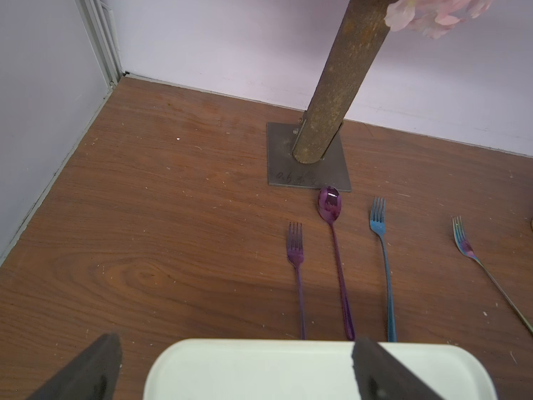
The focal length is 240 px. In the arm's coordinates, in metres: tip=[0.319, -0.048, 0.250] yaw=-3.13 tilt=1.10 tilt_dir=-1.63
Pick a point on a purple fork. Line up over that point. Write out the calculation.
Purple fork: pixel (294, 241)
Where the gripper would land: (208, 374)
Error right in the image ≈ 0.124 m
Error up in the image ≈ 0.160 m
Image right, in the arm's axes = (cos(yaw), sin(yaw)) = (cos(-3.13), sin(-3.13)) = (-1.000, -0.012)
Image up, in the arm's axes = (-sin(yaw), cos(yaw)) = (0.012, -1.000)
Move = error right × image right + error up × image up = 0.124 × (-1.000, -0.012) + 0.160 × (0.012, -1.000) = (-0.122, -0.161) m
New position = tip + move = (0.319, -0.048) + (-0.122, -0.161) = (0.197, -0.209) m
Distance to move = √((-0.122)² + (-0.161)²) = 0.202 m
Lined up already (within 0.02 m)? 0.202 ≥ 0.02, so no
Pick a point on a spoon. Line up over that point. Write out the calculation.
Spoon: pixel (330, 197)
Where the gripper would land: (208, 374)
Error right in the image ≈ 0.185 m
Error up in the image ≈ 0.226 m
Image right, in the arm's axes = (cos(yaw), sin(yaw)) = (cos(-3.13), sin(-3.13)) = (-1.000, -0.012)
Image up, in the arm's axes = (-sin(yaw), cos(yaw)) = (0.012, -1.000)
Move = error right × image right + error up × image up = 0.185 × (-1.000, -0.012) + 0.226 × (0.012, -1.000) = (-0.182, -0.228) m
New position = tip + move = (0.319, -0.048) + (-0.182, -0.228) = (0.137, -0.276) m
Distance to move = √((-0.182)² + (-0.228)²) = 0.292 m
Lined up already (within 0.02 m)? 0.292 ≥ 0.02, so no
